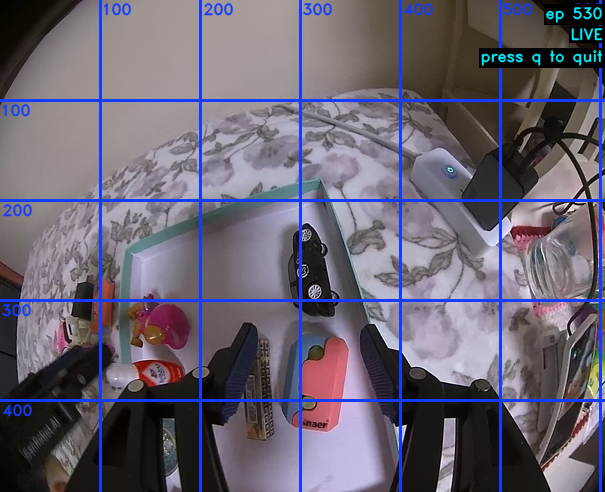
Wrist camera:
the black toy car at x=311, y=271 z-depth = 165 millimetres
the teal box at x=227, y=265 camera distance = 212 millimetres
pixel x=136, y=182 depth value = 300 millimetres
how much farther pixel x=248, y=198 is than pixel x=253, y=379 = 51 millimetres
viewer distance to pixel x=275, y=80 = 286 millimetres
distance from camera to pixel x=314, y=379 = 148 millimetres
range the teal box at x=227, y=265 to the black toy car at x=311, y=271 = 92 millimetres
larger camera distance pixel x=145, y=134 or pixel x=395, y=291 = pixel x=145, y=134
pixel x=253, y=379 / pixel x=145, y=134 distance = 450 millimetres
